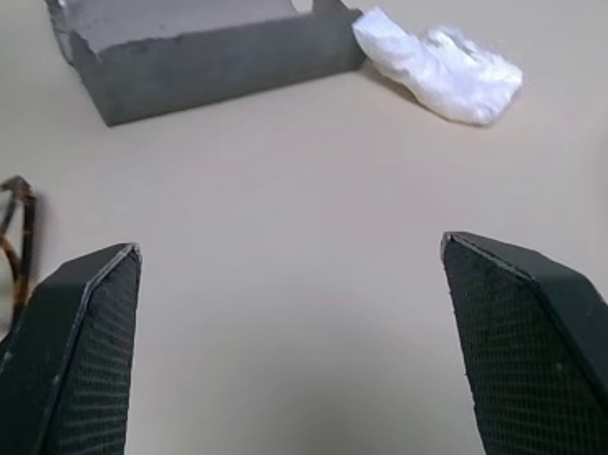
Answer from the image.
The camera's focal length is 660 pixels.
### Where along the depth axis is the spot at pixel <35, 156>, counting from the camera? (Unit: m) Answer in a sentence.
The z-distance from the camera to the spot at pixel <35, 156> is 0.291 m.

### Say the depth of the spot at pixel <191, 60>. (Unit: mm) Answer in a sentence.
The z-distance from the camera to the spot at pixel <191, 60> is 314 mm.

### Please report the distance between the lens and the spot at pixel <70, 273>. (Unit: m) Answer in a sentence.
Looking through the camera, the spot at pixel <70, 273> is about 0.080 m away.

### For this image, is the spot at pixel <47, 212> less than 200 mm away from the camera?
no

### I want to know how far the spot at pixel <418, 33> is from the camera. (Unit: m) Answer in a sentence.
In camera coordinates, the spot at pixel <418, 33> has a depth of 0.420 m.

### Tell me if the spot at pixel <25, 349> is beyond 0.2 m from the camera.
no

